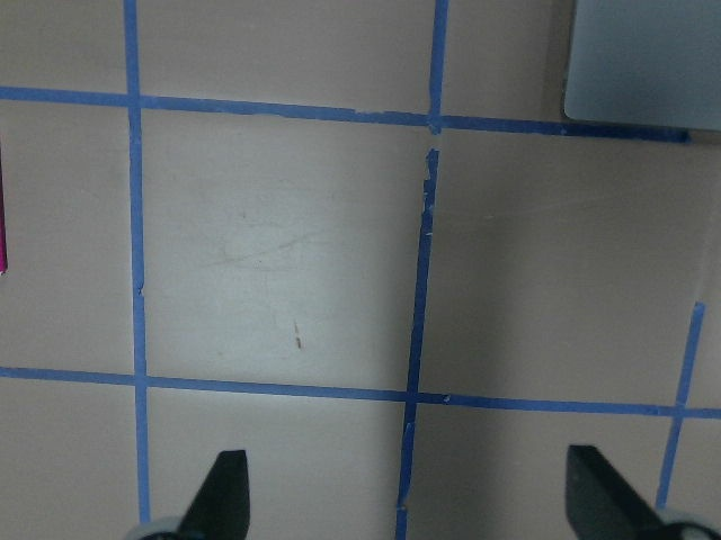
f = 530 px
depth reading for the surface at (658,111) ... 16.2 inches.
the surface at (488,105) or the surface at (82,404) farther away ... The surface at (82,404).
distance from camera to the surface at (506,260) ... 17.5 inches.
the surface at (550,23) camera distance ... 15.7 inches.
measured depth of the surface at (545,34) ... 15.8 inches.
